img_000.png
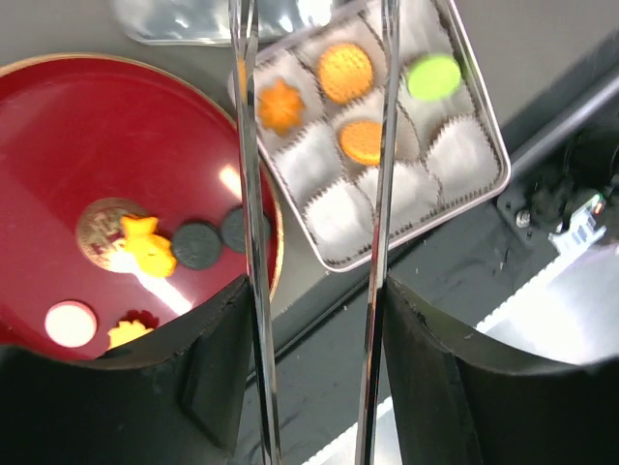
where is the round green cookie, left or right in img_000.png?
right
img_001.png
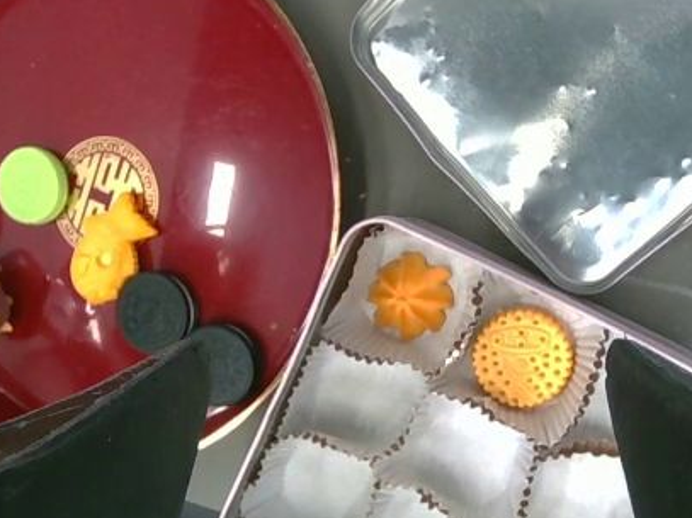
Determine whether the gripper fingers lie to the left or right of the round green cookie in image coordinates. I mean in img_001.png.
right
